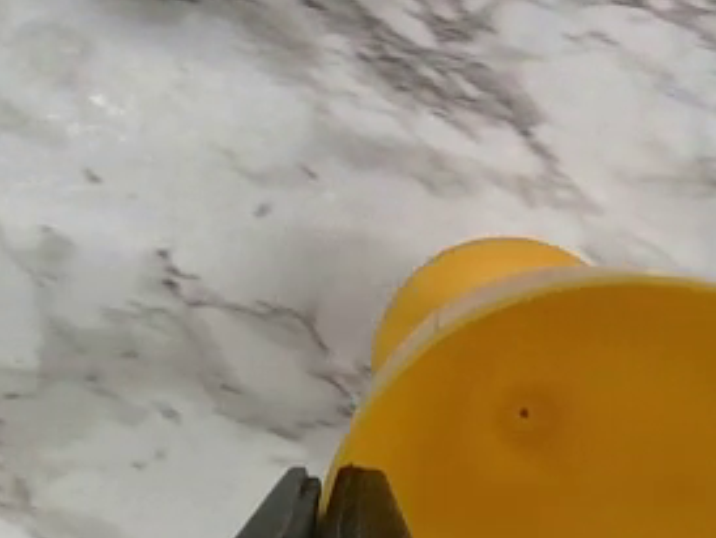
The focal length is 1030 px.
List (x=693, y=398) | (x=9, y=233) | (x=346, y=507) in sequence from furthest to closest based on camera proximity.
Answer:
(x=9, y=233), (x=693, y=398), (x=346, y=507)

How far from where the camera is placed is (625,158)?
36.6cm

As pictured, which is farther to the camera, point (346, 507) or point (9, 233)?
point (9, 233)

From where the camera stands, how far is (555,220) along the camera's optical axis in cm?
36.2

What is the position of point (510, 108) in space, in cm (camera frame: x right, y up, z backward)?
(5.3, 5.4, -35.7)

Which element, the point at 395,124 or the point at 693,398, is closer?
the point at 693,398

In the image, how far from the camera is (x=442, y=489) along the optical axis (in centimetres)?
18.9

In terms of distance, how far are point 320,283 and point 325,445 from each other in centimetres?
5.6

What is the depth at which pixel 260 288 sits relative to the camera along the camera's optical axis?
13.58 inches

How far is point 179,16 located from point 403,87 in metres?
0.076

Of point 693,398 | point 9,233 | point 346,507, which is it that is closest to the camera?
point 346,507

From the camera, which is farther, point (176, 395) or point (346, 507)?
point (176, 395)

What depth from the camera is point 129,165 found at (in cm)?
33.5

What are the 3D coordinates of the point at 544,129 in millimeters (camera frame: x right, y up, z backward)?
(65, 48, -359)

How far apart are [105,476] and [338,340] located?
0.090 metres

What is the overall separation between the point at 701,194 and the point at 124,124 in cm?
20.3

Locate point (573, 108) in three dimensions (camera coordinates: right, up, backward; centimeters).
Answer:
(7.5, 5.5, -36.1)

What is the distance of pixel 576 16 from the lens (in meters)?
0.359

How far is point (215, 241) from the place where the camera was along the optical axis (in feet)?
1.119

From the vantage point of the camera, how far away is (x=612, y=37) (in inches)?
14.25

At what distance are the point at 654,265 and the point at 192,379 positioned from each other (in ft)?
0.557

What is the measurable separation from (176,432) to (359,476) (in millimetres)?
217

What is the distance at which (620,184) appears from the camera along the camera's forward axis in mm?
366
